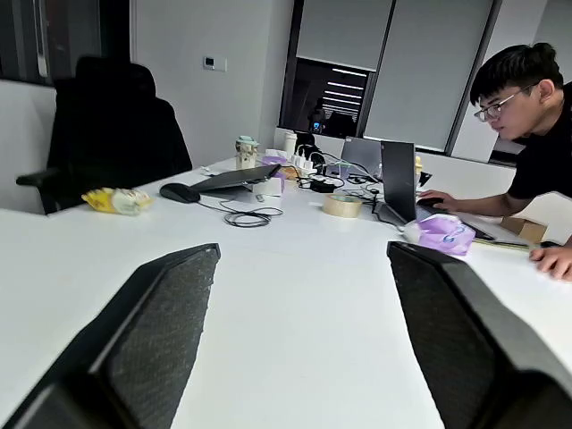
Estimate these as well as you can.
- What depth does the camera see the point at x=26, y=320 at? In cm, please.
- 26 centimeters.
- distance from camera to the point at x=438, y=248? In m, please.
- 0.58 meters.
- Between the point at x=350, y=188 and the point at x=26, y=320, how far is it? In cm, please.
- 104 centimeters.
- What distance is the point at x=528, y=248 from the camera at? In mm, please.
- 691 millimeters.
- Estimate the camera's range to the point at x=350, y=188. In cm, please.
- 113 centimeters.
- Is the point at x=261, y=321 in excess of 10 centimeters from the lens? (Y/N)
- Y.
